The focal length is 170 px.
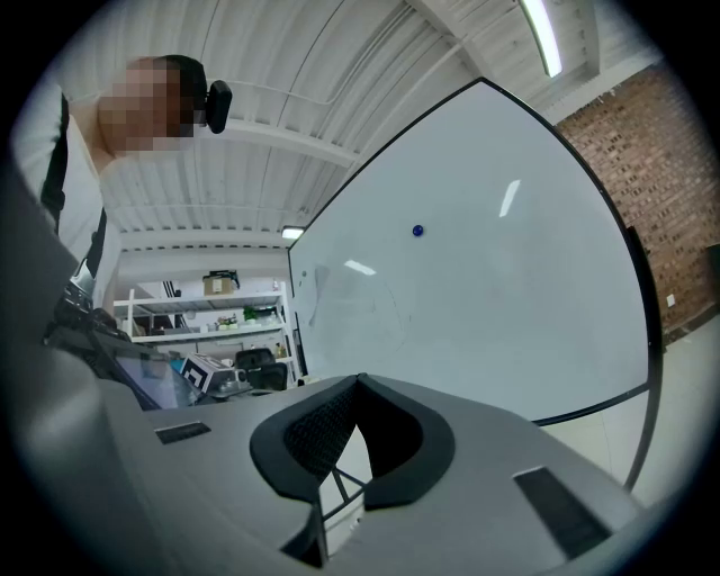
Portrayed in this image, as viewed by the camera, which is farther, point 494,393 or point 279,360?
point 279,360

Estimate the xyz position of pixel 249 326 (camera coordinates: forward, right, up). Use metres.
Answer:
(2.049, -1.484, -0.540)

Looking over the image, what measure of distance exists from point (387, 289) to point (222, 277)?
2484mm

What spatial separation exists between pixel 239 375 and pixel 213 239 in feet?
10.171

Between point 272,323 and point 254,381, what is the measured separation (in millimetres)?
1147

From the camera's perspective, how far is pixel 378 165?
56.2 centimetres

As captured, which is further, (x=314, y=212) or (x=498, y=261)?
(x=314, y=212)

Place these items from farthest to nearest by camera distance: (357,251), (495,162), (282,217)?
(282,217) → (357,251) → (495,162)

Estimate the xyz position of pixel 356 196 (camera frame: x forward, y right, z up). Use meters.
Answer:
(0.640, -0.009, 0.369)

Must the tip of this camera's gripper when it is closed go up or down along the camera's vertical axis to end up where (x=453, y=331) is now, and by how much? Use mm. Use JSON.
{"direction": "down", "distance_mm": 59}

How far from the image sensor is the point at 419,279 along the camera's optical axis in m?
0.461

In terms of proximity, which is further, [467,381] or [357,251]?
[357,251]

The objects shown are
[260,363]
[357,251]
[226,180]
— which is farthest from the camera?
[226,180]

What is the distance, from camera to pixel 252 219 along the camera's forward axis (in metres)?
2.323

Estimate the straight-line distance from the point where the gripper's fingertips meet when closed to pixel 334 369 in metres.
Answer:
0.685

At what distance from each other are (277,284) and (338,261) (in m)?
2.070

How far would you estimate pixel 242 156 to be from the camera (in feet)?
4.505

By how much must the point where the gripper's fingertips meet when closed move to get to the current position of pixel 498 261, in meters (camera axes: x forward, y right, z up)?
(0.213, 0.326, 0.111)

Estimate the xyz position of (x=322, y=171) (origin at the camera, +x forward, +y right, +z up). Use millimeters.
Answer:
(1908, -462, 1483)

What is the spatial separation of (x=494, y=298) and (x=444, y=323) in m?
0.136

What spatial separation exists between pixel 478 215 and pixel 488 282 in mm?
166

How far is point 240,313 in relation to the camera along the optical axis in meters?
2.106

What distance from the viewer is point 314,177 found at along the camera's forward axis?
1959 millimetres

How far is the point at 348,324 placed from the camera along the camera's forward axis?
65.5 centimetres

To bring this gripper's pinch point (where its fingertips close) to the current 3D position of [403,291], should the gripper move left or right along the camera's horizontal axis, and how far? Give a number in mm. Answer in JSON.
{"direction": "right", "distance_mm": 140}

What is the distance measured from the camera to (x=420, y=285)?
45.8 centimetres

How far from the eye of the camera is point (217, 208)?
6.132 ft
